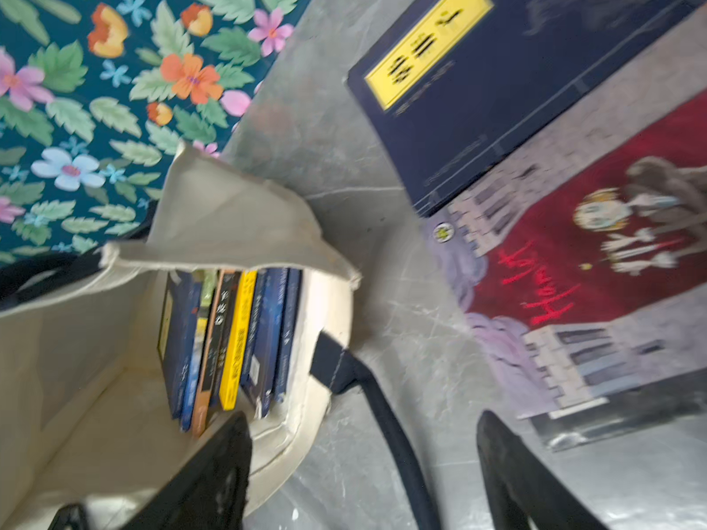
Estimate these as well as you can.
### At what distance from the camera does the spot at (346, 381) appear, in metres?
0.223 metres or so.

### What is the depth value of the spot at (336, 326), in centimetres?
I'd estimate 21.9 centimetres.

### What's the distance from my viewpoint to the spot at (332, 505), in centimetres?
Around 29.5 centimetres.

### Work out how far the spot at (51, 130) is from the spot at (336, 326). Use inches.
Roughly 21.2 inches.

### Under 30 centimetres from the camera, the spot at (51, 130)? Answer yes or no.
No

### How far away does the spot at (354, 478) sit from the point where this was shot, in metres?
Somewhere near 0.279 metres.

